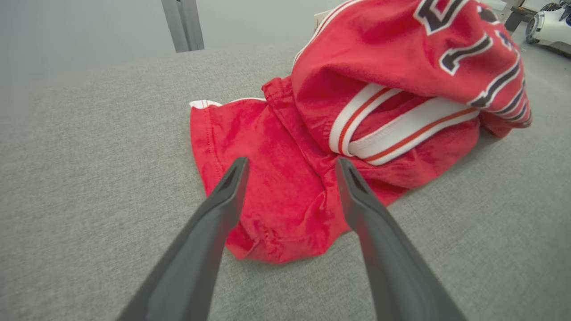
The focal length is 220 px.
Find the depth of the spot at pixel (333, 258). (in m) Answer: 0.135
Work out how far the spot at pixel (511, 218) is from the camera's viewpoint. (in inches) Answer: 6.6
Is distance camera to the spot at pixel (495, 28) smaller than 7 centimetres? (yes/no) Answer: No
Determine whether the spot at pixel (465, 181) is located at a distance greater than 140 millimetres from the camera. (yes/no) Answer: Yes
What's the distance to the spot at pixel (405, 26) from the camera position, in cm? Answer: 13.0
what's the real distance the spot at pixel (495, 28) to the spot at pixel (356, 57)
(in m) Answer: 0.079
